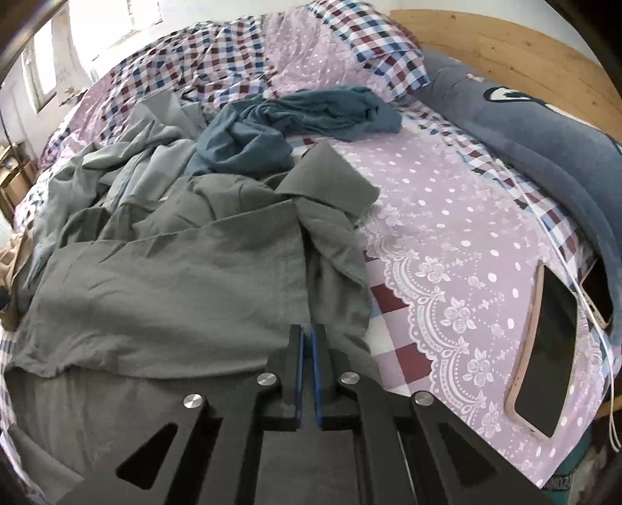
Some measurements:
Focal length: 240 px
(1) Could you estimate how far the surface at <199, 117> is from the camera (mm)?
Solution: ~395 millimeters
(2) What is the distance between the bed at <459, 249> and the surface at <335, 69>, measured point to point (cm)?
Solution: ~50.9 centimeters
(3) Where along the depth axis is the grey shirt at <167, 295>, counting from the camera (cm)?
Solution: ~16.6 centimeters
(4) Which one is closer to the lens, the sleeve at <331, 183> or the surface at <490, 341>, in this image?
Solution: the surface at <490, 341>
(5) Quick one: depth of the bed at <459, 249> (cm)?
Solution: ~17.7 centimeters
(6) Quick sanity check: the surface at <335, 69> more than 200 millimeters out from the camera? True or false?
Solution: true
